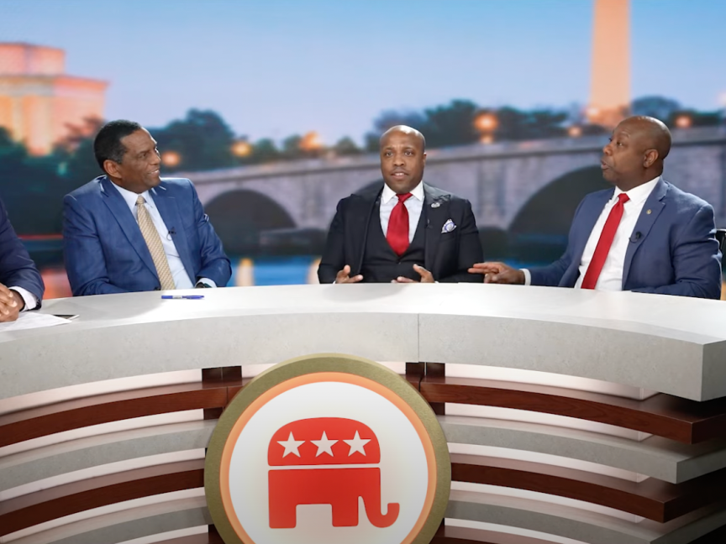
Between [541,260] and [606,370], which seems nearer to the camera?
[606,370]

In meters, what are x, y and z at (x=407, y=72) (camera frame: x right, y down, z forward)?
(0.35, -1.55, 6.63)

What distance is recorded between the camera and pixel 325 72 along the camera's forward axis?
664cm

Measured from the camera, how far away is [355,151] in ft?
22.4

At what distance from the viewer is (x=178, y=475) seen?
80.4 inches

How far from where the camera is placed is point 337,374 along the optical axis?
193 centimetres

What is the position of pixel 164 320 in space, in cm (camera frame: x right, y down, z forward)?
(-46, 11, 201)

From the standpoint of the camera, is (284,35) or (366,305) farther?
(284,35)

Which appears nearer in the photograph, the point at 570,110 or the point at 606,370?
the point at 606,370

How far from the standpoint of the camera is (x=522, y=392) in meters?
1.99

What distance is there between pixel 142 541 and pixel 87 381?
419 mm

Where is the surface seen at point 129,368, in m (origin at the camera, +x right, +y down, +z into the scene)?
(-0.53, 0.22, 1.97)

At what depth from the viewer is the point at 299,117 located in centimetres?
673

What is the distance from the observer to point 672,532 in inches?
72.4

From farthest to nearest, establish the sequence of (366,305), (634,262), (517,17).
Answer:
(517,17)
(634,262)
(366,305)

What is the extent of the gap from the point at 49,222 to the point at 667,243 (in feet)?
16.3

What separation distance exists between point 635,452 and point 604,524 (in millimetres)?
195

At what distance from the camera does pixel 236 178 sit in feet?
22.5

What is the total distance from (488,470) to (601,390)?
33 centimetres

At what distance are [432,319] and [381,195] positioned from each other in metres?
1.79

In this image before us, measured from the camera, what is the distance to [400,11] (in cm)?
660

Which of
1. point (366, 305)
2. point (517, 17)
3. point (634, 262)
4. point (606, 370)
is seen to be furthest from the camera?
point (517, 17)

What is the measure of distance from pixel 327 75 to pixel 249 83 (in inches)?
23.7
